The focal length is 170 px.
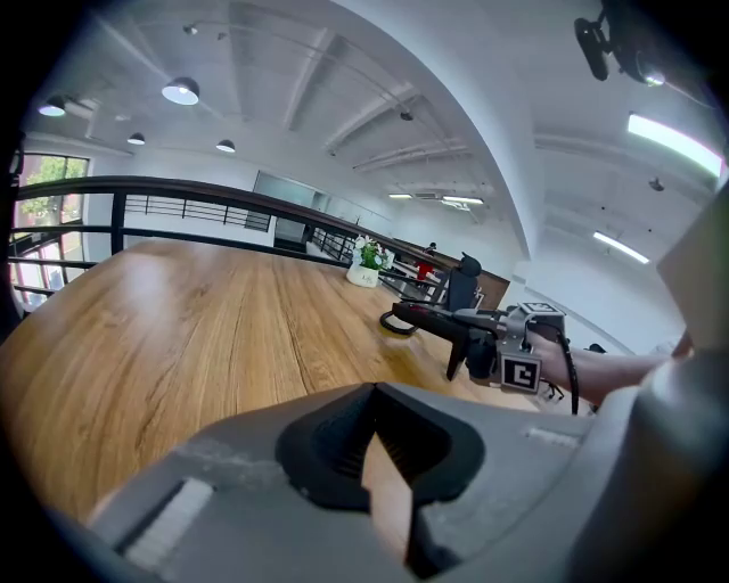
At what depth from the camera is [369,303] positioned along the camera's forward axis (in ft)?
1.800

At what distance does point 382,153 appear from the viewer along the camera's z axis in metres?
3.954

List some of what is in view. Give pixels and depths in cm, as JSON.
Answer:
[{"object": "telephone", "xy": [428, 321], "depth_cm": 32.3}]

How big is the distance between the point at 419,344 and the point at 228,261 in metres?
0.600

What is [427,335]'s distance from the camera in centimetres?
48.4

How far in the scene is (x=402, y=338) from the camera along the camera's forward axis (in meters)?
0.412

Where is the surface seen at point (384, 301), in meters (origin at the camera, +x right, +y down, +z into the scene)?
(0.063, 0.017, 0.620)

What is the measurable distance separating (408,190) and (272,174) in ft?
13.771

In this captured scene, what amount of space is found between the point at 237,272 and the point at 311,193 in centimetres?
574.2

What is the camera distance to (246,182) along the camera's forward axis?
3820 mm

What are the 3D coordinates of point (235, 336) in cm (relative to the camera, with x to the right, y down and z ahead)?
(-19.8, 6.0, 21.9)

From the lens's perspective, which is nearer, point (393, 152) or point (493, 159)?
point (493, 159)

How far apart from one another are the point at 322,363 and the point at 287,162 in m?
6.041

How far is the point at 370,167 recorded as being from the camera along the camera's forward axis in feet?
15.456

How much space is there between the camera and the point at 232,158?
3.271m

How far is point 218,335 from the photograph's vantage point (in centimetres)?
20.5

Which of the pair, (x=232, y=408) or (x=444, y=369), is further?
(x=444, y=369)
